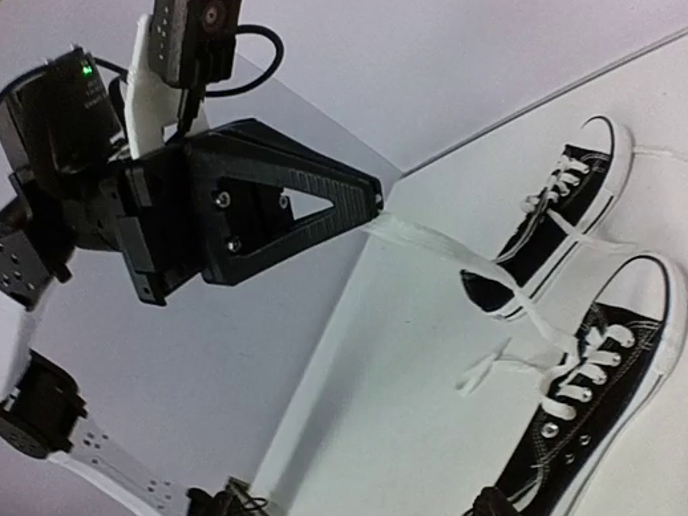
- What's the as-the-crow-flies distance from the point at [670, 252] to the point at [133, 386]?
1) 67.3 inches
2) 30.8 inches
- 2
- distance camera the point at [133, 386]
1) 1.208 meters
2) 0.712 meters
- 2
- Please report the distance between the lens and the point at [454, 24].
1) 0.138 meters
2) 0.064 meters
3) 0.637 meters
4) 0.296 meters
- 3
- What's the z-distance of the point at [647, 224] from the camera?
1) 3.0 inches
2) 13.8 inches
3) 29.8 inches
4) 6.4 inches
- 2
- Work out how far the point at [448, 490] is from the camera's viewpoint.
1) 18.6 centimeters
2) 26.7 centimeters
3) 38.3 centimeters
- 3
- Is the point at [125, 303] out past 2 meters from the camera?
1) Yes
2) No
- 2
